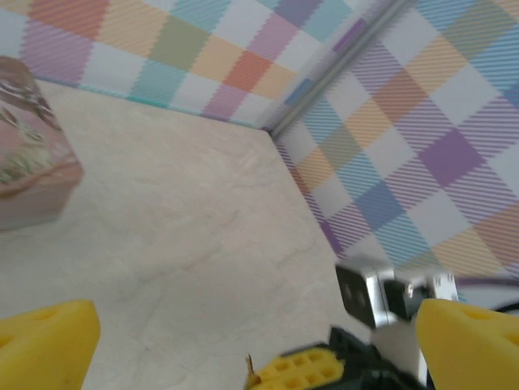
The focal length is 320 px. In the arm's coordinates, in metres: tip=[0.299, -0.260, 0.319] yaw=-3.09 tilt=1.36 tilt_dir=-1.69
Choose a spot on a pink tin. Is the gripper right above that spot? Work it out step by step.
Pink tin: pixel (40, 166)
Spot straight below the gripper: below the image
Gap right in the image ≈ -0.106 m
Gap up in the image ≈ 0.207 m
Image right, in the arm's axes = (cos(yaw), sin(yaw)) = (cos(-3.09), sin(-3.09)) = (-0.999, -0.052)
Image up, in the arm's axes = (-sin(yaw), cos(yaw)) = (0.052, -0.999)
Move = gap right × image right + gap up × image up = -0.106 × (-0.999, -0.052) + 0.207 × (0.052, -0.999) = (0.117, -0.201) m
Target = tip + move = (0.299, -0.260) + (0.117, -0.201) = (0.416, -0.461) m
Distance to move = √(0.117² + (-0.201)²) = 0.233 m
Lined up (within 0.02 m)? 0.233 ≥ 0.02, so no
